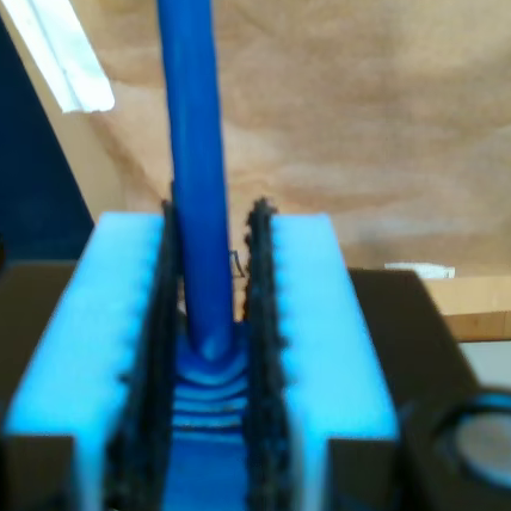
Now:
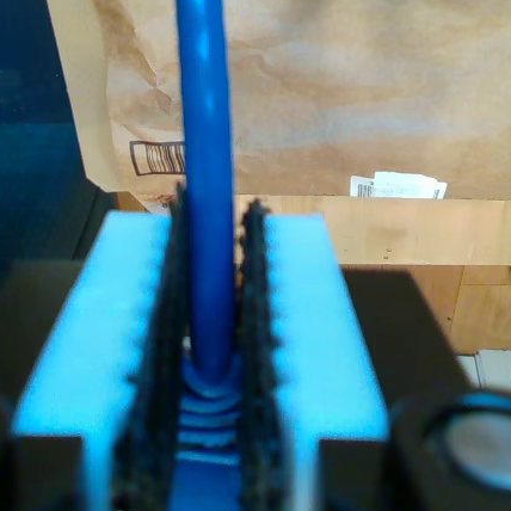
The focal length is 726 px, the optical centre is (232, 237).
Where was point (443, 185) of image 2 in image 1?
[451, 269]
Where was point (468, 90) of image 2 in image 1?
[462, 191]
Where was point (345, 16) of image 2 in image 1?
[336, 140]
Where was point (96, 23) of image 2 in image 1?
[110, 165]
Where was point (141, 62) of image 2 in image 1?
[155, 195]
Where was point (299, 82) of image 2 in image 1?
[301, 198]
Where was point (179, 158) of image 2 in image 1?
hidden
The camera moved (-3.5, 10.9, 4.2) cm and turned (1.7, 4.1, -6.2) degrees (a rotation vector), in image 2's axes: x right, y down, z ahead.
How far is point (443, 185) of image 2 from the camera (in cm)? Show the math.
Match in image 1: (451, 269)
Lens distortion: small
Corrected for the turn = (451, 269) rotated by (-1.7, -4.1, 6.2) degrees = (390, 310)
Disparity in y = 310 - 185 = 125 px
Pixels from centre = 310 - 237 = 73 px
Depth = (focal length * move down - pixels from centre * move ahead) / disparity = (726 * 10.9 - 73 * 4.2) / 125 = (7913.4 - 306.6) / 125 = 7606.8 / 125 = 60.9 cm
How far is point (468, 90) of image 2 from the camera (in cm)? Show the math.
Match in image 1: (462, 191)
Lens distortion: small
Corrected for the turn = (462, 191) rotated by (-1.7, -4.1, 6.2) degrees = (408, 235)
Disparity in y = 235 - 90 = 145 px
Pixels from centre = 235 - 237 = -2 px
Depth = (focal length * move down - pixels from centre * move ahead) / disparity = (726 * 10.9 - (-2) * 4.2) / 145 = (7913.4 - (-8.4)) / 145 = 7921.8 / 145 = 54.6 cm
